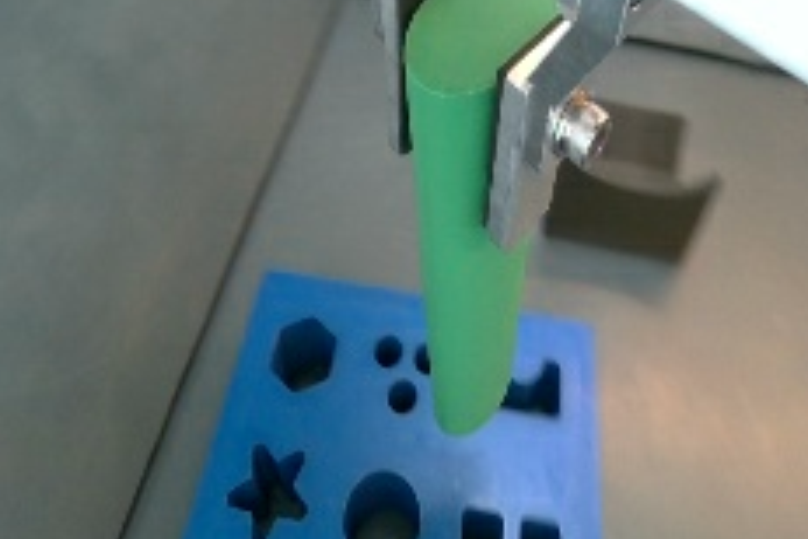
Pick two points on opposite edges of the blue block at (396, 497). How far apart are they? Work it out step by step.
Real size ≈ 22.9 cm
Opposite edges: (197, 497), (599, 497)
Size in the image = 599 - 197 = 402 px
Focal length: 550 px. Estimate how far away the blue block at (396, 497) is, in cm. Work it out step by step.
Distance from the camera = focal length * real size / size in the image = 550 * 22.9 / 402 = 31.3 cm
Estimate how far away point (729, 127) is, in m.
0.538
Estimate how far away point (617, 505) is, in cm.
36.3
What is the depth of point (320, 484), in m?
0.314
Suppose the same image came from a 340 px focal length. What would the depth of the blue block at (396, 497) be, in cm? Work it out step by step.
Distance from the camera = focal length * real size / size in the image = 340 * 22.9 / 402 = 19.4 cm
